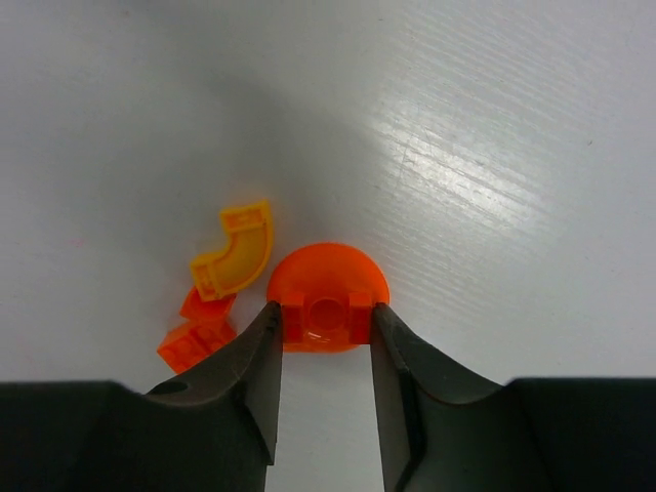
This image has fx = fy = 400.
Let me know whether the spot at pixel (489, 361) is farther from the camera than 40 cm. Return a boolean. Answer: False
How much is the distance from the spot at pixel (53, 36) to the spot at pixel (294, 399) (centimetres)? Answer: Around 15.8 cm.
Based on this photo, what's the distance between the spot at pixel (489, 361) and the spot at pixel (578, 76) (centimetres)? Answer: Around 11.3 cm.
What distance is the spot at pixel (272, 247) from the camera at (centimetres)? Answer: Around 15.0 cm.
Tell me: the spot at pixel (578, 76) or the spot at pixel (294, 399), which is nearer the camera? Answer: The spot at pixel (578, 76).
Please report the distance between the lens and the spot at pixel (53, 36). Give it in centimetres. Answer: Around 12.5 cm.
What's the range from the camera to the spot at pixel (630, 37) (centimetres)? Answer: Around 12.9 cm.
